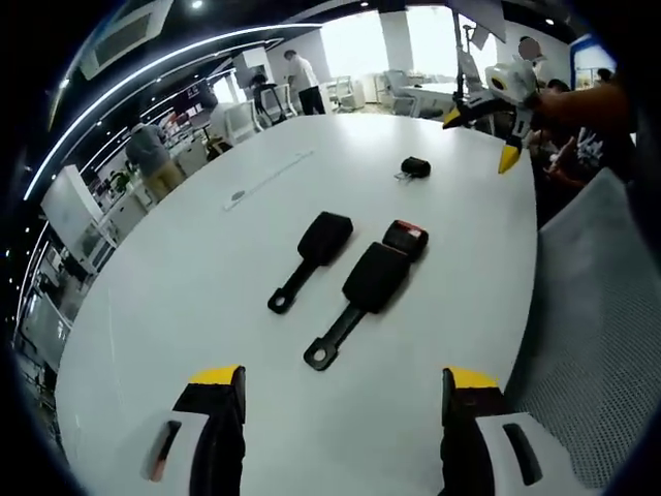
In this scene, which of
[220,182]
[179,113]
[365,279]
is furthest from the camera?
[179,113]

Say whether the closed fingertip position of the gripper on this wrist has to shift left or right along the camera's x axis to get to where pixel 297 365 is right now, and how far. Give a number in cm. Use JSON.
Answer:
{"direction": "left", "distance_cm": 4.8}

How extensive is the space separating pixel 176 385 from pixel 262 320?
178 mm

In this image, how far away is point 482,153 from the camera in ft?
1.425

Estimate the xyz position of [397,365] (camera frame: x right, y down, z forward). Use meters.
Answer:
(0.059, 0.106, 0.199)

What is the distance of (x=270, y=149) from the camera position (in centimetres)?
66.0

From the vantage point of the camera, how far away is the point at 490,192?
0.334m

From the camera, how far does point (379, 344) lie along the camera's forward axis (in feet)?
0.712

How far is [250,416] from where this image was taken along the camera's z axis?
0.183 metres

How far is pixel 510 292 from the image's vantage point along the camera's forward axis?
0.214 m

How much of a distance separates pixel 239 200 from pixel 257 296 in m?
0.288

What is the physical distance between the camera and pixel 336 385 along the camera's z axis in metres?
0.197

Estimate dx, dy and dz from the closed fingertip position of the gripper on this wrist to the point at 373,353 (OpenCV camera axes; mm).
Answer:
(33, 38, 97)

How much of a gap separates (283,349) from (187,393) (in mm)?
174

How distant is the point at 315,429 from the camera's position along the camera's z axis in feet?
0.557

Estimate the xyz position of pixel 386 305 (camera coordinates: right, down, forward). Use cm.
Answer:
(5.5, 5.1, 24.4)

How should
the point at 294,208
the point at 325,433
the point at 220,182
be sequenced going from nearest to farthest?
1. the point at 325,433
2. the point at 294,208
3. the point at 220,182

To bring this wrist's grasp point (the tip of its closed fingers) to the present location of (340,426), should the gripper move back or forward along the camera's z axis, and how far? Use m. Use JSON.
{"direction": "forward", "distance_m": 0.053}

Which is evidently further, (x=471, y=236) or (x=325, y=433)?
(x=471, y=236)

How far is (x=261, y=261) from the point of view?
32.4 cm

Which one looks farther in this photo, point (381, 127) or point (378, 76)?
point (378, 76)

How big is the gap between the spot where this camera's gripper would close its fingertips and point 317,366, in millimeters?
111

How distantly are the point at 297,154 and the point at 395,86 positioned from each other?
2.335 meters

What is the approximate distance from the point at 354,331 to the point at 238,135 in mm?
2402

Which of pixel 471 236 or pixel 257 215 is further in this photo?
pixel 257 215

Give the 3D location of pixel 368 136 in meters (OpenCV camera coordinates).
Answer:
(0.087, -0.367, 0.567)

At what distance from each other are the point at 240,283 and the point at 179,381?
0.183m
